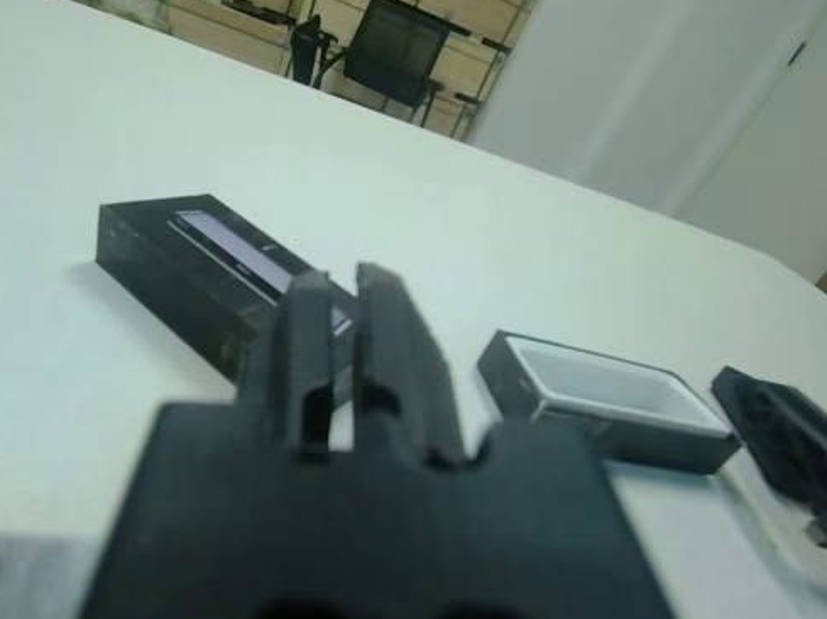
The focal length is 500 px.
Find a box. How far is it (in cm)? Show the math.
Location: (641, 415)
Edges: (482, 376), (737, 438)
Span in pixels = √((737 - 482)² + (438 - 376)²) = 262 px
Real span ≈ 11.7 cm
Depth = focal length × real span / span in pixels = 500 × 11.7 / 262 = 22.3 cm
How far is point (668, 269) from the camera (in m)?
0.502
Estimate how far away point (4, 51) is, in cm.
36.9
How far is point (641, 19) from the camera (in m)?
2.455
